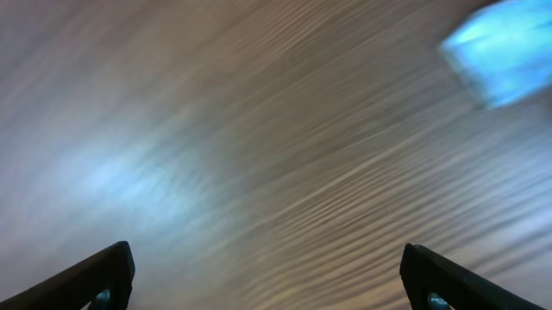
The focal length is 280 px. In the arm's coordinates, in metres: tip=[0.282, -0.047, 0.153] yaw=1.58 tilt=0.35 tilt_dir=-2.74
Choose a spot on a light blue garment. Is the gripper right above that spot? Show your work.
Light blue garment: pixel (499, 47)
Going straight down, the gripper lands at: (299, 173)
Offset right in the picture ~ 0.158 m
Offset up in the picture ~ 0.107 m
Picture right, in the arm's axes = (cos(yaw), sin(yaw)) = (cos(1.58), sin(1.58)) = (-0.009, 1.000)
Picture up, in the arm's axes = (-sin(yaw), cos(yaw)) = (-1.000, -0.009)
Move = offset right * picture right + offset up * picture up = 0.158 * (-0.009, 1.000) + 0.107 * (-1.000, -0.009) = (-0.108, 0.157) m
Target = tip + move = (0.282, -0.047) + (-0.108, 0.157) = (0.174, 0.110) m
Distance to move = sqrt((-0.108)**2 + 0.157**2) = 0.191 m
Lined up (within 0.02 m)? 0.191 >= 0.02, so no
